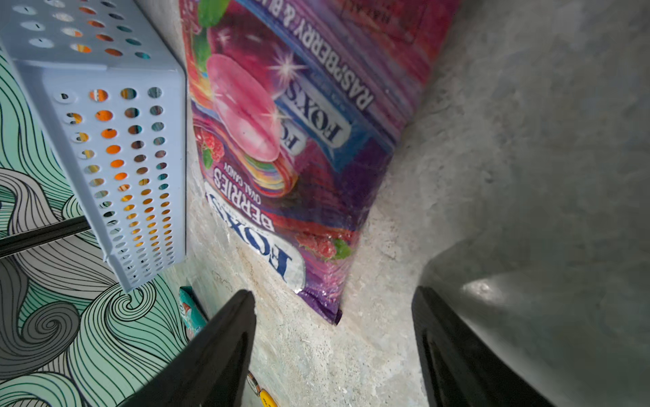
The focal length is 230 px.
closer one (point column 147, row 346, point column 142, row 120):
point column 142, row 120
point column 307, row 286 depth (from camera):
120 millimetres
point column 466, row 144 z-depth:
72 millimetres
